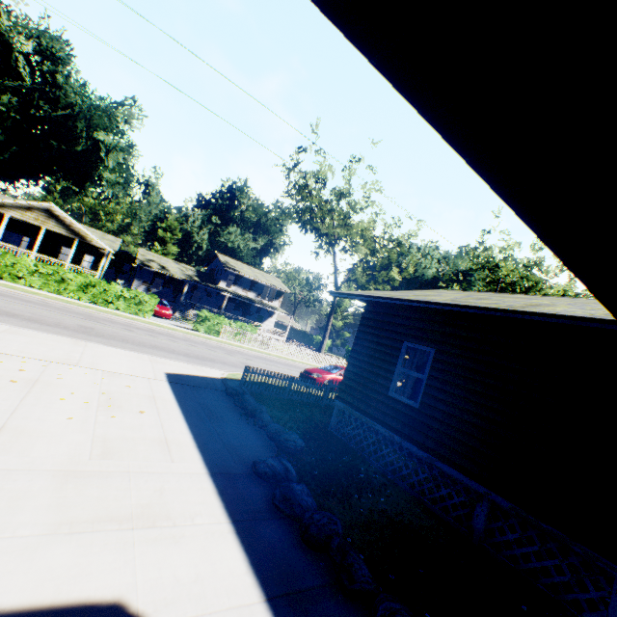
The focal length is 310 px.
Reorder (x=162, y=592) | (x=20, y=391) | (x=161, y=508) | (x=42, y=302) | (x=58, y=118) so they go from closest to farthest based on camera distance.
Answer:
(x=162, y=592) < (x=161, y=508) < (x=20, y=391) < (x=42, y=302) < (x=58, y=118)

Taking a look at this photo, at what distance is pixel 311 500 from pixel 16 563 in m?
3.67

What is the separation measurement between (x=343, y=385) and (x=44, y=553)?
824 cm

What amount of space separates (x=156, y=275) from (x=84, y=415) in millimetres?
37142

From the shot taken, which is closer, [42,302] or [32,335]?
[32,335]

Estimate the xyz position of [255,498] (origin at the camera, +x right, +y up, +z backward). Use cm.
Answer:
(-89, -321, -521)

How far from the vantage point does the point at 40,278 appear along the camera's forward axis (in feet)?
66.2

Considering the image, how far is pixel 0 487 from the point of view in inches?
147

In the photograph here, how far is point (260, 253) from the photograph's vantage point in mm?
62375

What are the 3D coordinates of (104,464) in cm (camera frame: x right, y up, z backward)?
(-318, -243, -482)

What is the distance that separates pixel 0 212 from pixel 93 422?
32.7 meters

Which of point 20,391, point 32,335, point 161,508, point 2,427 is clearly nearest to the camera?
point 161,508

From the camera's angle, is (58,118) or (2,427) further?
(58,118)

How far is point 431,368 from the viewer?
26.2 ft

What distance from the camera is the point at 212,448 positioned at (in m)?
6.47

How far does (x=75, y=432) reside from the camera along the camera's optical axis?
214 inches

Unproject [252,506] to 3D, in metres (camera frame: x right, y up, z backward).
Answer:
(-0.91, -3.19, -4.96)

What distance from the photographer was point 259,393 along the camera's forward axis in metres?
12.0

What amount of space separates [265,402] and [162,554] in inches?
310

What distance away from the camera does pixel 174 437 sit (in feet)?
21.1

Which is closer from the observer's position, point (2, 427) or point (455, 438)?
point (2, 427)

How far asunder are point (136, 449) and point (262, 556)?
2985mm

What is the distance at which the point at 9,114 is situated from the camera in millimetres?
46000
